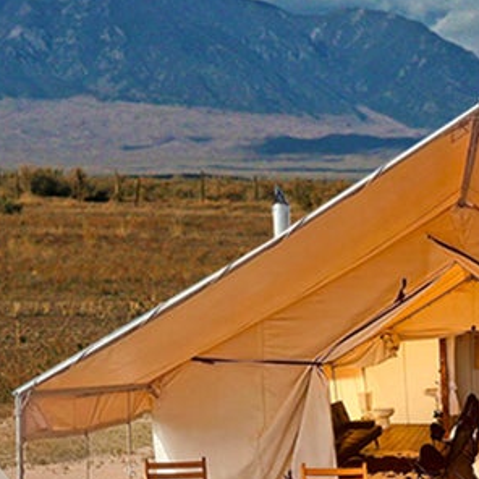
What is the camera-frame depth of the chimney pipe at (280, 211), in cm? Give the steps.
Edges: (279, 186), (279, 236)
True size parallel to the image plane: about 35.6 cm
Size in the image = 236 - 186 = 50 px
Focal length: about 1010 px
Depth = focal length * true size / size in the image = 1010 * 35.6 / 50 = 719.1 cm
